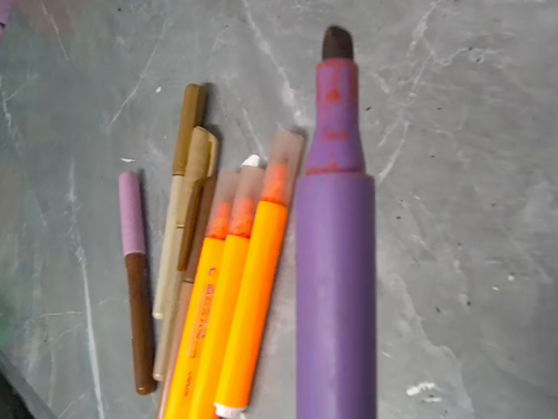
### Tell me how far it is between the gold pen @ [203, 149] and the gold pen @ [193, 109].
~0.027 m

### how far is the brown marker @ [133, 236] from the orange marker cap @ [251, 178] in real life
~0.104 m

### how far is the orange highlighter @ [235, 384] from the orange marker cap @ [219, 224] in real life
~0.078 m

